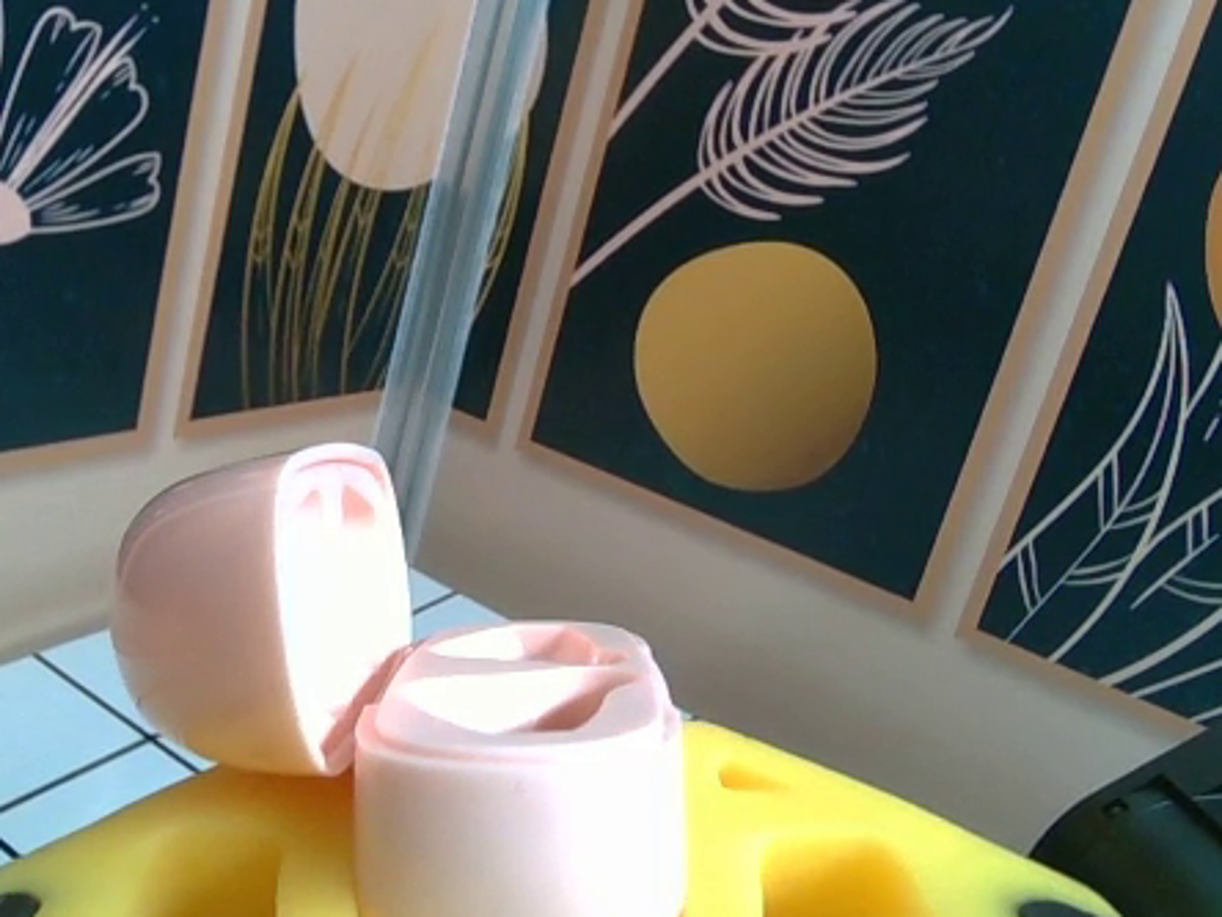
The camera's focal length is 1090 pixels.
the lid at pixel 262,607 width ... 22 mm.
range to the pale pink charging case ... 59 mm.
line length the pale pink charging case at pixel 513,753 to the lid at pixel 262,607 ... 20 mm.
